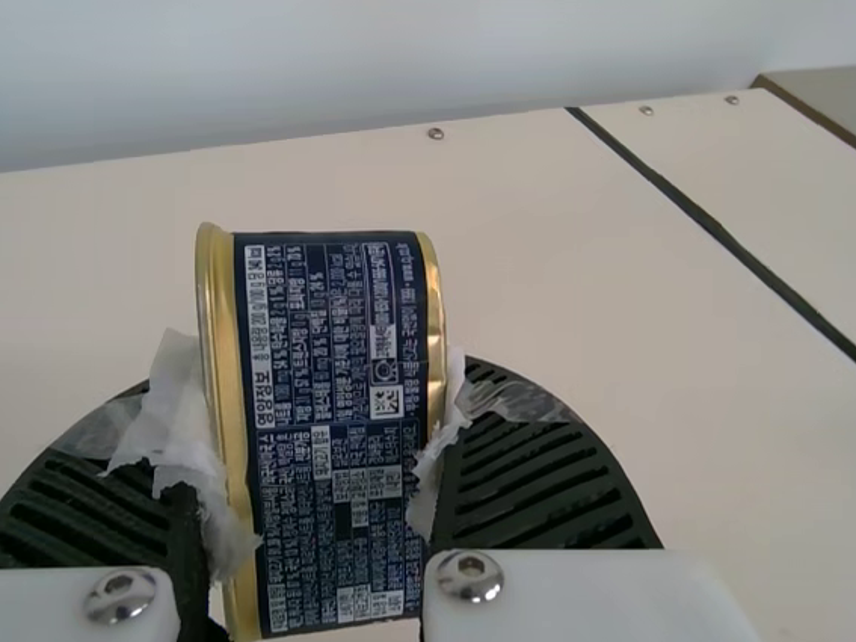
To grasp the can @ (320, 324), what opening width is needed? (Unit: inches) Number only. 1.6
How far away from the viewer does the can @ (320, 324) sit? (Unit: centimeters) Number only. 10.6
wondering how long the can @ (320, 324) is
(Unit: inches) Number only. 3.0
